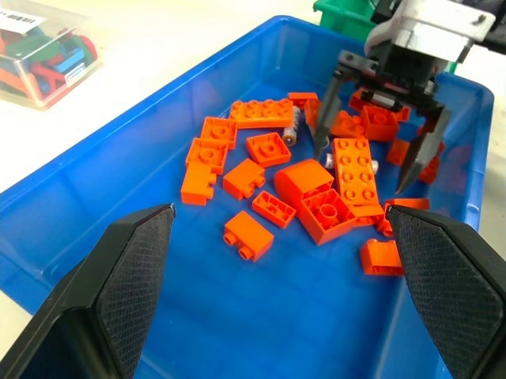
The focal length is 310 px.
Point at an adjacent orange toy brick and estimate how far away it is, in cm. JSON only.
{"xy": [245, 233], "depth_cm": 20.8}
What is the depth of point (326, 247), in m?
0.222
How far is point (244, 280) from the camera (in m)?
0.202
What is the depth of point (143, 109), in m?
0.216
